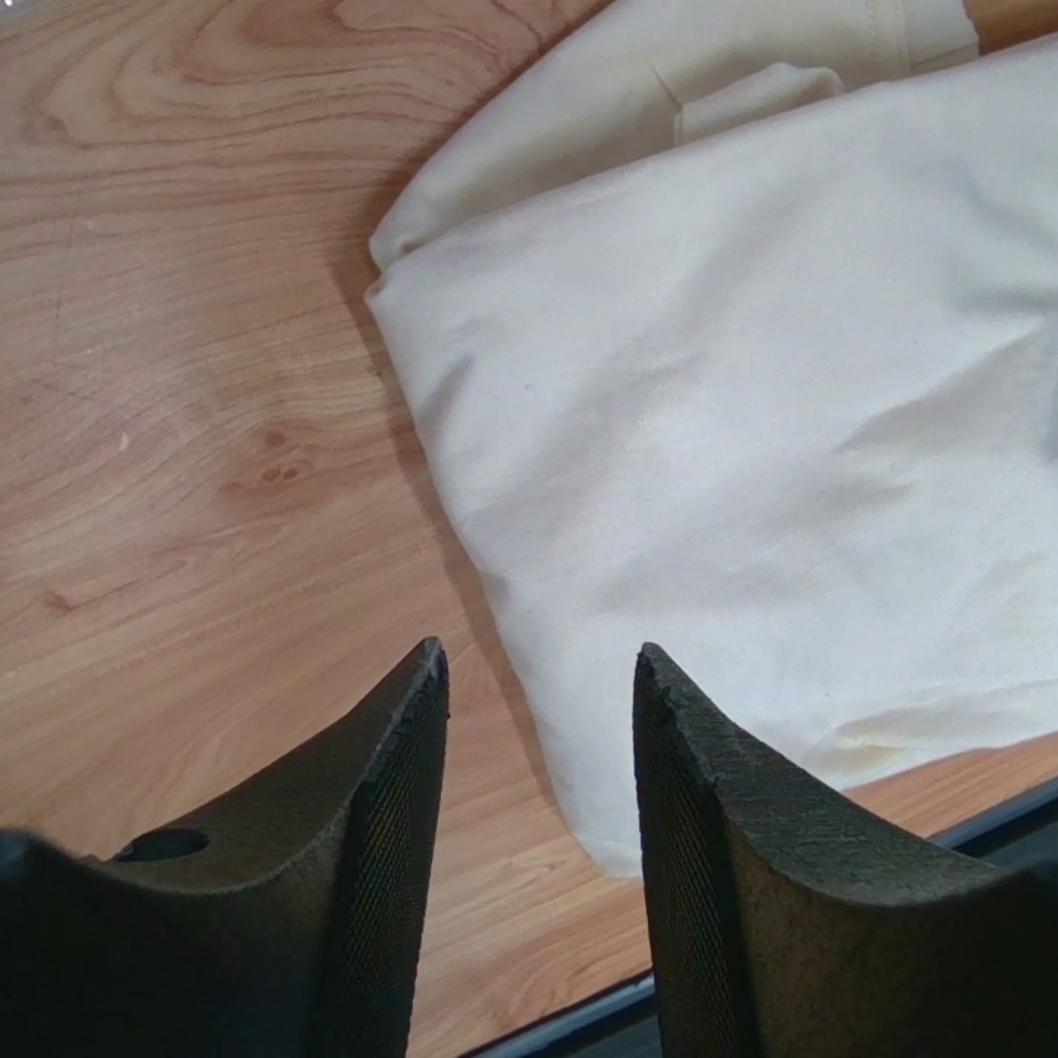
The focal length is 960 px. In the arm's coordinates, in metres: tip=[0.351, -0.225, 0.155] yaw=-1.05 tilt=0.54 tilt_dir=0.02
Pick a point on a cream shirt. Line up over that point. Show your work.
Cream shirt: at (783, 419)
Going straight down, the gripper lands at: (415, 432)
Error right in the image ≈ 0.103 m
Error up in the image ≈ 0.001 m
Image right, in the arm's axes = (cos(yaw), sin(yaw)) = (cos(-1.05), sin(-1.05)) = (0.498, -0.867)
Image up, in the arm's axes = (-sin(yaw), cos(yaw)) = (0.867, 0.498)
Move = error right × image right + error up × image up = 0.103 × (0.498, -0.867) + 0.001 × (0.867, 0.498) = (0.052, -0.089) m
Goal = tip + move = (0.351, -0.225) + (0.052, -0.089) = (0.403, -0.314) m
Distance to move = √(0.052² + (-0.089)²) = 0.103 m
Lined up before the move (within 0.02 m)? 0.103 ≥ 0.02, so no
